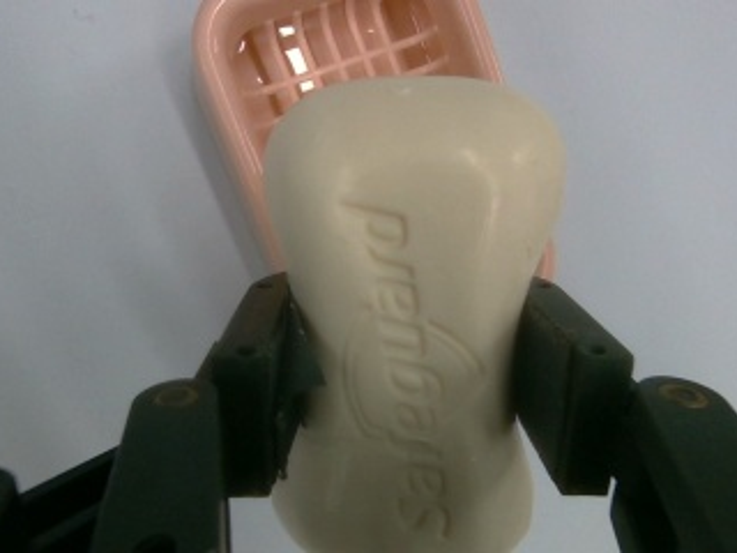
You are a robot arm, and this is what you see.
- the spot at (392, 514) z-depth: 3 in.
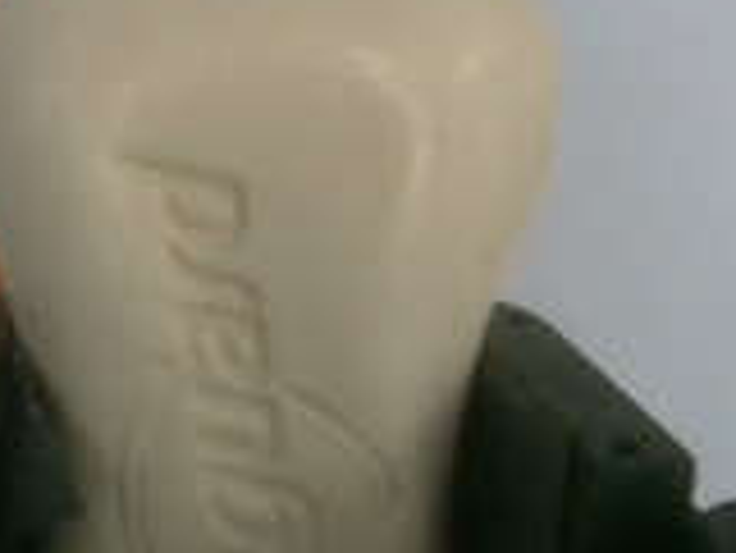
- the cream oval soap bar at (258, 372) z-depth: 3 in.
